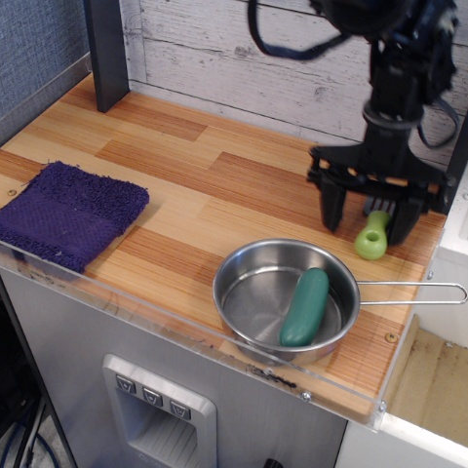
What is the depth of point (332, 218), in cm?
46.8
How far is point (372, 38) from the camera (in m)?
0.37
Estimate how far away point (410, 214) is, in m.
0.43
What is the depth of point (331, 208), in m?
0.46
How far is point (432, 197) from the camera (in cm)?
43.2
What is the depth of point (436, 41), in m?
0.34
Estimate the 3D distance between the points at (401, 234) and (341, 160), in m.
0.07
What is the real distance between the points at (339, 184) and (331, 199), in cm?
1.6
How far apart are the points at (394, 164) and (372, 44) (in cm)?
8.6
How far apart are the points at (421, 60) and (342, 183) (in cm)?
10.5
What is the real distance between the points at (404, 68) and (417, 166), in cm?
8.4
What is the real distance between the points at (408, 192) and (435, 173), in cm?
2.4
